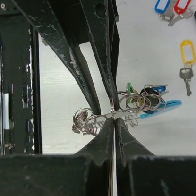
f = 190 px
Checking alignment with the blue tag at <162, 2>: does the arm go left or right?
right
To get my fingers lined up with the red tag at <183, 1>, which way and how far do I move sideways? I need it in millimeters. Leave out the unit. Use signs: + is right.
130
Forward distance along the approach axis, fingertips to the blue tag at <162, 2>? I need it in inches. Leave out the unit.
11.2
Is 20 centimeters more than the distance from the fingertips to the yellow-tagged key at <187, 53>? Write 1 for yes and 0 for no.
0
